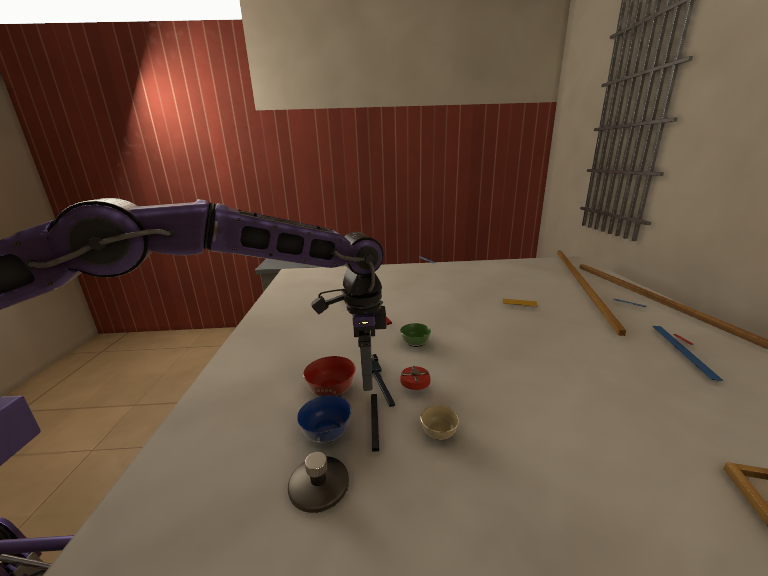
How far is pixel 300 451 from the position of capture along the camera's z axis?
0.654 metres

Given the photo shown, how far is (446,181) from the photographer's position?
2.482m

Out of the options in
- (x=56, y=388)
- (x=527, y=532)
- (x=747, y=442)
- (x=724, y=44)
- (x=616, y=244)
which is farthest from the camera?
(x=56, y=388)

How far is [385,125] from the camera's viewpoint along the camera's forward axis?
2.331 metres

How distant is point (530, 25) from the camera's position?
2.164 meters

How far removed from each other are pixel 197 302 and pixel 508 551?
2817 millimetres

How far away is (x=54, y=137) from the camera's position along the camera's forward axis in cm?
226.4

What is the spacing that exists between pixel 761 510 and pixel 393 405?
0.606 metres

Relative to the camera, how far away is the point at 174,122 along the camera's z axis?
226.5cm

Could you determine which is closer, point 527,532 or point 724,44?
point 527,532

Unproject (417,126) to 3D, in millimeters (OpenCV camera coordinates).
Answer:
(232, -1117, 2342)

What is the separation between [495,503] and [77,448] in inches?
80.78

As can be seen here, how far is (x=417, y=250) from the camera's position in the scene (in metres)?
2.657

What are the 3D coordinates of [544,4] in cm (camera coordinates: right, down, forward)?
(100.9, -178.2, 212.8)

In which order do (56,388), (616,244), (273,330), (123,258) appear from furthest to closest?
(56,388) → (616,244) → (273,330) → (123,258)

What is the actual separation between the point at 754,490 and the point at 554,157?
7.603 ft

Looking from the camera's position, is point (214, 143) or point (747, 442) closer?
point (747, 442)

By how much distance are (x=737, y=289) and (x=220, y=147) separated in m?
2.823

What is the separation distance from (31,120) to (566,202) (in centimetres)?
357.7

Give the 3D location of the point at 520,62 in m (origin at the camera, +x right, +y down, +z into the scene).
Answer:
(0.901, -1.488, 2.235)

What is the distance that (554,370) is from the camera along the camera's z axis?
0.872 meters

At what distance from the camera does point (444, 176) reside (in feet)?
8.099

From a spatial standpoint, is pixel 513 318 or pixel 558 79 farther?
pixel 558 79
